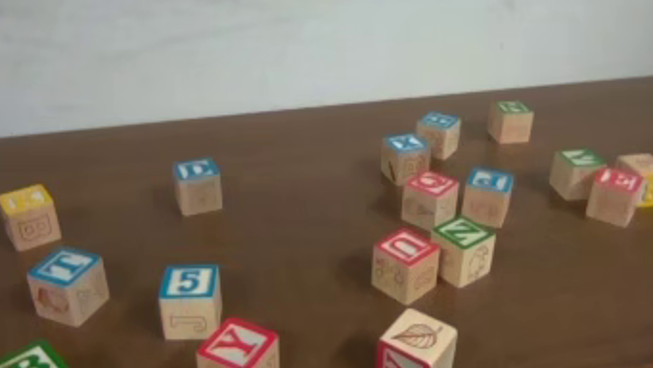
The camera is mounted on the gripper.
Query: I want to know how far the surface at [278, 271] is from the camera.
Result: 41.0 cm
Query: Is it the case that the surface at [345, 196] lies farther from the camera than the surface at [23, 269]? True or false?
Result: True
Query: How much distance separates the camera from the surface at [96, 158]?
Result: 54.6 cm
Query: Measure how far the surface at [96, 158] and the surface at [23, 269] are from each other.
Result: 16.0 cm
